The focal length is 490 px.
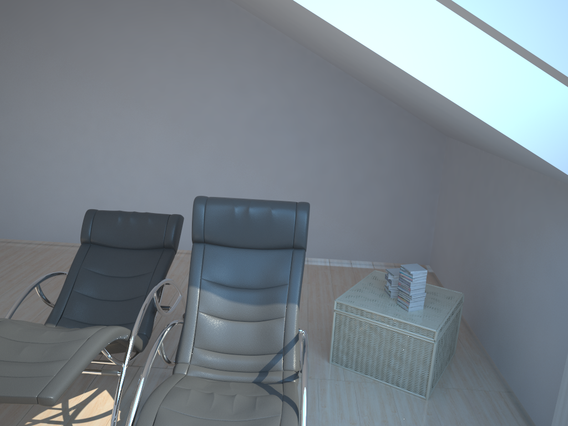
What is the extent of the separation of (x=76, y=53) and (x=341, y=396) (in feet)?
14.1

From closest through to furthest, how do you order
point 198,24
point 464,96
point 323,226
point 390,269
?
point 464,96, point 390,269, point 198,24, point 323,226

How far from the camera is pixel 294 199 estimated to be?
5.47 meters

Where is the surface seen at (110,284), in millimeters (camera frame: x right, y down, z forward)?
(-1231, 504, 3482)

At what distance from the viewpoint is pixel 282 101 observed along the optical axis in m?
5.20

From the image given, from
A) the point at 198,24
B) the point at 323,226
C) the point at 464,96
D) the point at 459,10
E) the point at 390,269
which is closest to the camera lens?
the point at 459,10

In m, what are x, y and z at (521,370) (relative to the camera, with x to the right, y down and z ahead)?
(1.56, 1.03, 3.23)

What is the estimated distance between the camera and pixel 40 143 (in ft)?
17.8

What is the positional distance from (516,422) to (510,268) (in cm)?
102

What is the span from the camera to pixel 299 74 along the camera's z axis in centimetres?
512

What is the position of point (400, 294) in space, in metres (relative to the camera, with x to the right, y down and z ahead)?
(0.81, 0.57, 3.44)

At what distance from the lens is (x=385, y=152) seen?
529cm

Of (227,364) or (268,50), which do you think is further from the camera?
(268,50)

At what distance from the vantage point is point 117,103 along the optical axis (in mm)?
5285

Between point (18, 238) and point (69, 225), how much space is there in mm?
656

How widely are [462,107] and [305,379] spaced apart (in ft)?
4.91

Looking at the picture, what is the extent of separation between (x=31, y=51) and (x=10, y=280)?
239 cm

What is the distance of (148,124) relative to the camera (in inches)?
210

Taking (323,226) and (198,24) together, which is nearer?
(198,24)

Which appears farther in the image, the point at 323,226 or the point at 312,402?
the point at 323,226

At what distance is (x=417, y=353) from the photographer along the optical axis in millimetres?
3229

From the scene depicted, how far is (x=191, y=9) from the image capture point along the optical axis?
197 inches

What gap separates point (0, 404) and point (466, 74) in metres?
3.24
